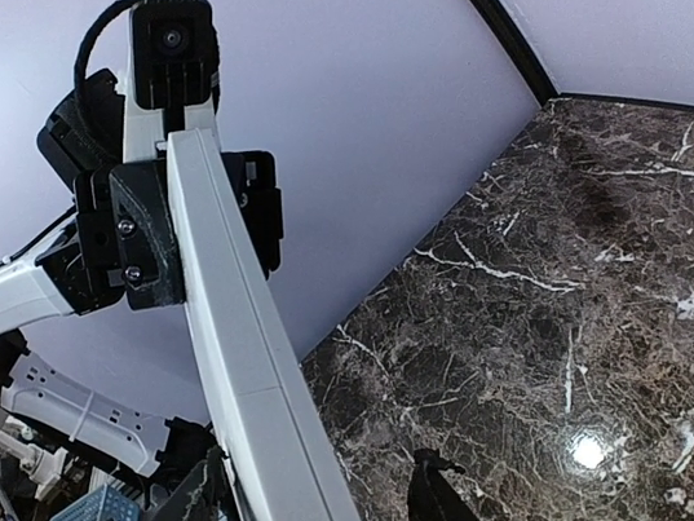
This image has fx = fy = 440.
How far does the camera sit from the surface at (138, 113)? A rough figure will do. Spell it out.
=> one hundred seventy-seven millimetres
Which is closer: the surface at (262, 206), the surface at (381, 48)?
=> the surface at (262, 206)
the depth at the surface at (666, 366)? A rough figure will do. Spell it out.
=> two hundred ninety millimetres
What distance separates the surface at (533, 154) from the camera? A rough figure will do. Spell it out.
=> five hundred ninety-six millimetres
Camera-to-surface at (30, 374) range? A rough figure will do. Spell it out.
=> three hundred seventy-nine millimetres
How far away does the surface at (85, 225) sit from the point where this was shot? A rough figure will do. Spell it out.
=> one hundred eighty-nine millimetres
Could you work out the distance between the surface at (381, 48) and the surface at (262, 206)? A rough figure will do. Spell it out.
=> four hundred seventy-six millimetres
